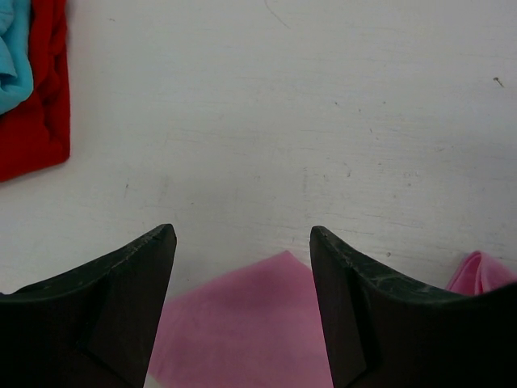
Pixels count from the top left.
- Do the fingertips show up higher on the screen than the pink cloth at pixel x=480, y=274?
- yes
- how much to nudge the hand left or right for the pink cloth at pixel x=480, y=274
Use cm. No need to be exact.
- right by 15 centimeters
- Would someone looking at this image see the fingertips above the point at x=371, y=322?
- yes
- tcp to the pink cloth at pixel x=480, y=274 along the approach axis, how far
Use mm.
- 5 millimeters
